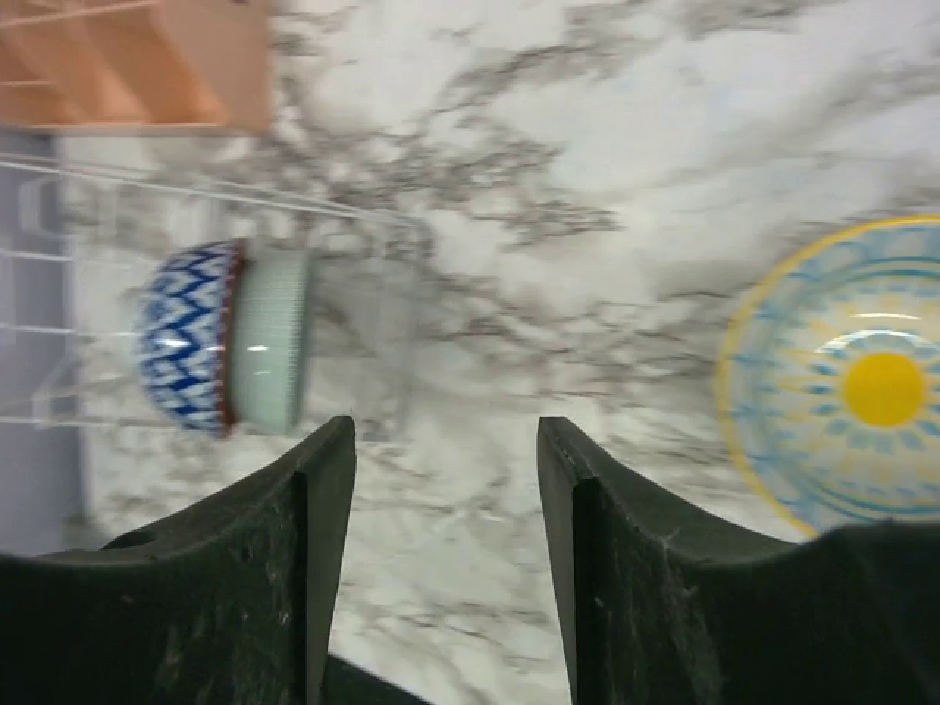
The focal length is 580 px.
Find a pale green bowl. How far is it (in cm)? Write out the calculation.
Position in the image: (272, 304)
Edges: (261, 429), (277, 252)
Size in pixels = √((277 - 261)² + (429 - 252)²) = 178 px
Physical size ≈ 9.6 cm
Distance from the camera = focal length · physical size / size in pixels = 580 · 9.6 / 178 = 31.3 cm
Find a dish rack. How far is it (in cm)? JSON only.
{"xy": [93, 223], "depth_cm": 54.6}
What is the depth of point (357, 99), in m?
0.388
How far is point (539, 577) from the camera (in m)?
0.388
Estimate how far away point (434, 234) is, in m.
0.379
